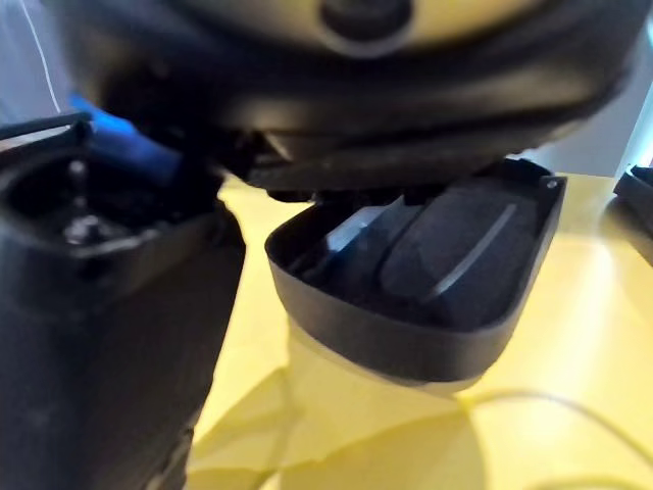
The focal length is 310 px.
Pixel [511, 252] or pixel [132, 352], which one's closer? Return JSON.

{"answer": "pixel [132, 352]"}

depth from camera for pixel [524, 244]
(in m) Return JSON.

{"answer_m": 0.218}

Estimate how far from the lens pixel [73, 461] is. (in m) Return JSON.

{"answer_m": 0.053}

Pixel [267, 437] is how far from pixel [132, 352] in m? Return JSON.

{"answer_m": 0.101}

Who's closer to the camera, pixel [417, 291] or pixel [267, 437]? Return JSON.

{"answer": "pixel [267, 437]"}

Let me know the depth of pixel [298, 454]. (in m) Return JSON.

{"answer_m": 0.128}

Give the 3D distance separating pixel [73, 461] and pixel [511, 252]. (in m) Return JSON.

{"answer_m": 0.234}

